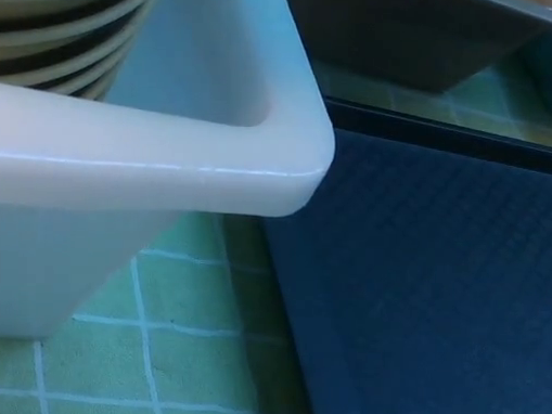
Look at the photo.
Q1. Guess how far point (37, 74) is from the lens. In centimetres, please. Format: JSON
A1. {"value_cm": 26}

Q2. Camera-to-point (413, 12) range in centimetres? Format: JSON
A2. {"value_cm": 57}

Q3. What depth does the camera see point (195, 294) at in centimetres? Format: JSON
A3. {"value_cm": 42}

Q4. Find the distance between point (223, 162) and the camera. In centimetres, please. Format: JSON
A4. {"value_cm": 28}

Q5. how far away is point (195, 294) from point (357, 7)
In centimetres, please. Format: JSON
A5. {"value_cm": 21}

